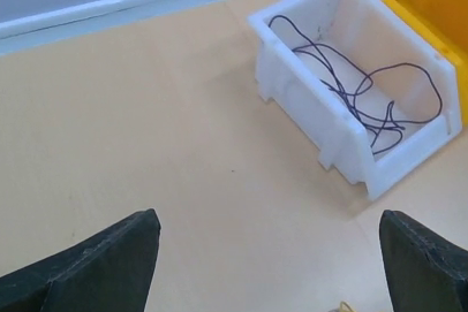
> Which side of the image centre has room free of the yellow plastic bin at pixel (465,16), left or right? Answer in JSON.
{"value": "left"}
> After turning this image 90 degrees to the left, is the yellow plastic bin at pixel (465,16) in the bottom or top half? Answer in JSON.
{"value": "top"}
